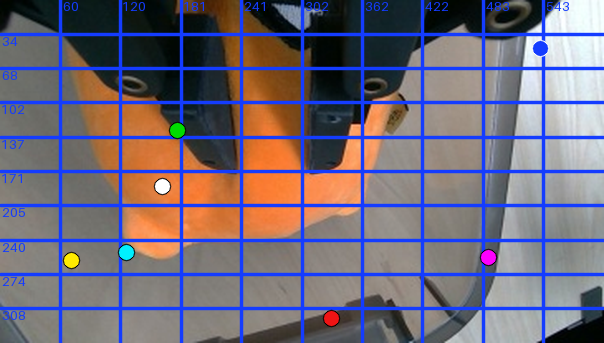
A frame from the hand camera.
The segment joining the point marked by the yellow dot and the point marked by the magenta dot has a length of 24.9 cm.
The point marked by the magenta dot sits 13.1 cm from the camera.
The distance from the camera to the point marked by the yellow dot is 24.0 cm.
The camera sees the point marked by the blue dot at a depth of 24.3 cm.
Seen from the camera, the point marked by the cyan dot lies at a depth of 24.6 cm.
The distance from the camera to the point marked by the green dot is 8.0 cm.
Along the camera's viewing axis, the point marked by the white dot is 11.9 cm out.
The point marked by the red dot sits 15.7 cm from the camera.
